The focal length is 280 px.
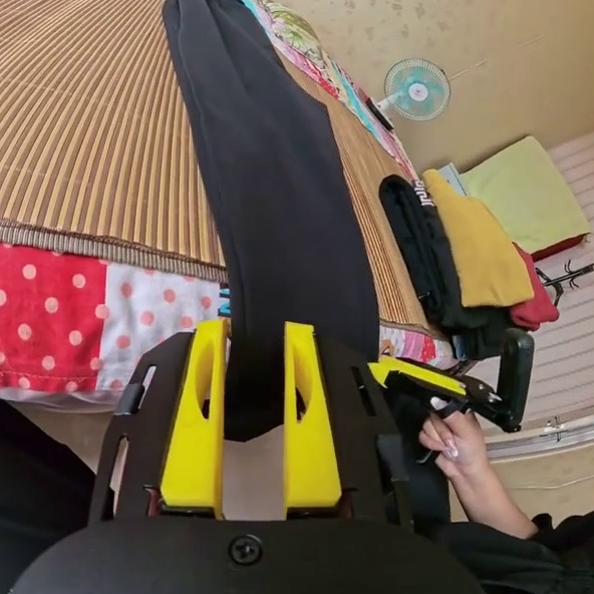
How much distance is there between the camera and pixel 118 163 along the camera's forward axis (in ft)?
0.617

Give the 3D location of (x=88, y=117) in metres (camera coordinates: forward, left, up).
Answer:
(0.177, 0.171, 0.163)

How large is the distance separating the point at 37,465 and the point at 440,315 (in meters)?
0.766

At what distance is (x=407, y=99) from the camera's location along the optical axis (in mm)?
1366

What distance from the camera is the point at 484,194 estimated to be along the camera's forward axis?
1.986m

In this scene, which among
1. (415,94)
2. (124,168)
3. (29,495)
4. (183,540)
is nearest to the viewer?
(183,540)

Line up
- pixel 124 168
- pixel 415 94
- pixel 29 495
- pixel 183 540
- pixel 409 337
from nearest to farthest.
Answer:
pixel 183 540 < pixel 29 495 < pixel 124 168 < pixel 409 337 < pixel 415 94

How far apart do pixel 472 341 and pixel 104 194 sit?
942 millimetres

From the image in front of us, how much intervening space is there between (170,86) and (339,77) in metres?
1.287

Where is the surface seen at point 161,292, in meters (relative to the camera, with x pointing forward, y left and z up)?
(0.187, 0.096, 0.005)

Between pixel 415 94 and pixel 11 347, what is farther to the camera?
pixel 415 94

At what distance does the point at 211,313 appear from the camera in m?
0.219

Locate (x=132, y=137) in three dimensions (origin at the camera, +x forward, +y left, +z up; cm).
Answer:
(20.7, 14.1, 14.7)

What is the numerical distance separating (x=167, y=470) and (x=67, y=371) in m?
0.136

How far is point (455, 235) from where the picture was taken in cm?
64.4

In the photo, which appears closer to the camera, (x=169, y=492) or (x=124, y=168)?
(x=169, y=492)

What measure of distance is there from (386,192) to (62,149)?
0.734 m

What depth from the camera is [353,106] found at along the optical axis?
3.503 ft

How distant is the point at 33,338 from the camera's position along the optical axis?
0.390 ft

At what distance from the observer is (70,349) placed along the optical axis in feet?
0.449

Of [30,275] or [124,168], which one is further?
[124,168]

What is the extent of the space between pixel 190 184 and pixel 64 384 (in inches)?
7.81

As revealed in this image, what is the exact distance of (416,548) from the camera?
4.3cm
